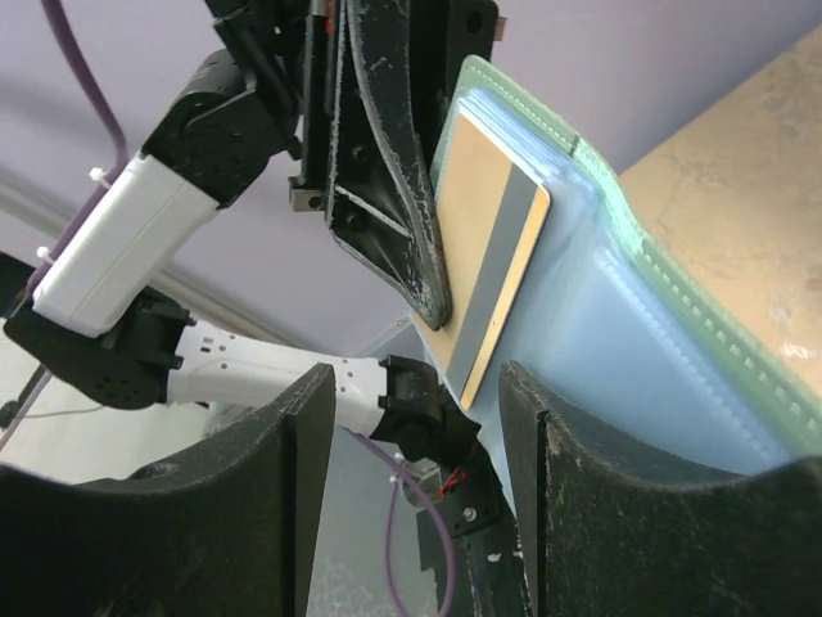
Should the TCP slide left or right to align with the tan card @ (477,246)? right
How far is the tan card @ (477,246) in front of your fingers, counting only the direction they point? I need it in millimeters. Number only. 35
